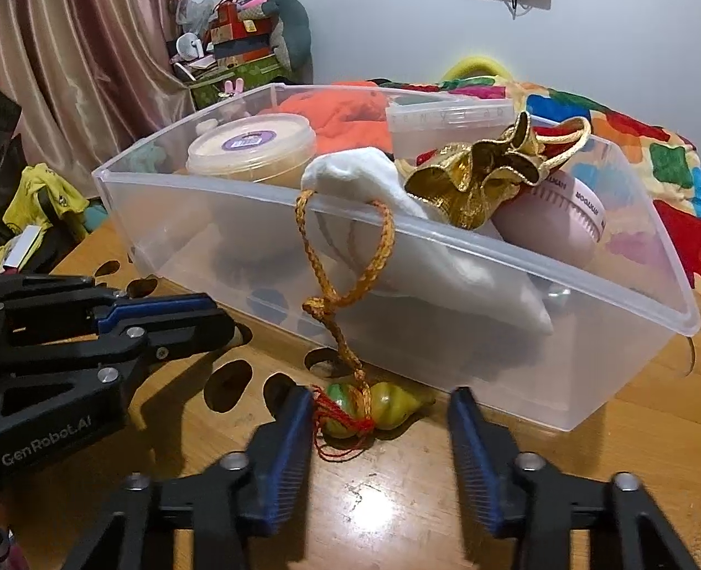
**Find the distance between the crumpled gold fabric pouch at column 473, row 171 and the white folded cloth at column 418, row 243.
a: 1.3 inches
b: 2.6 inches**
a

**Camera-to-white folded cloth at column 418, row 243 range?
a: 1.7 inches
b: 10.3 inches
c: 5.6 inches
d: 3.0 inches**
d

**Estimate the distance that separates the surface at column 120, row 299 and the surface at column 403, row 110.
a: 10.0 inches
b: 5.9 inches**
b

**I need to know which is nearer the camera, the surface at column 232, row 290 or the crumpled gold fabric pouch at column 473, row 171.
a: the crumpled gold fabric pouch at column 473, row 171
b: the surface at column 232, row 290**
a

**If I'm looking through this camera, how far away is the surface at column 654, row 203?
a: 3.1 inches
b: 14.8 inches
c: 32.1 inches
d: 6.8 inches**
b

